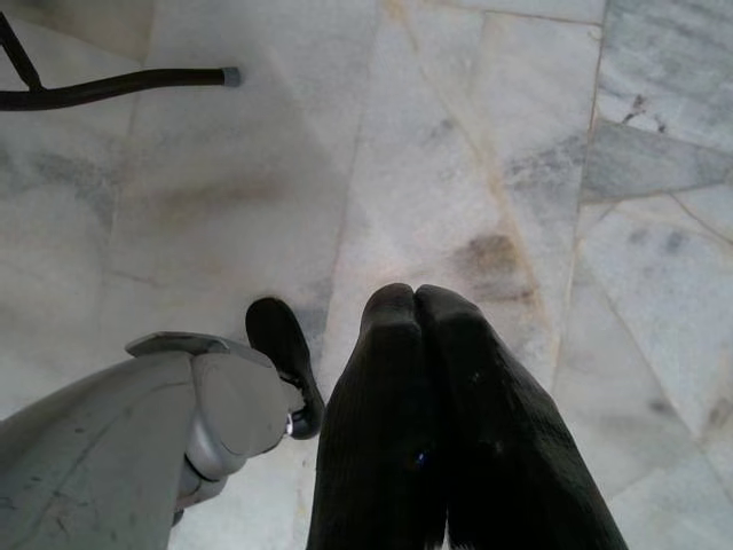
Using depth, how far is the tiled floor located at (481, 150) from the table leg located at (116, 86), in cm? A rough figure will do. 48 cm
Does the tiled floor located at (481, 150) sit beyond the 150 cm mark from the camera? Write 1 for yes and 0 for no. 0
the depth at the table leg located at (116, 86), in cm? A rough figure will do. 55 cm
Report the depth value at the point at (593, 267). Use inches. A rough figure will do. 26 in
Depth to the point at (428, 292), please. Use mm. 88 mm
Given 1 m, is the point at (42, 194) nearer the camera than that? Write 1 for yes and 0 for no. 1
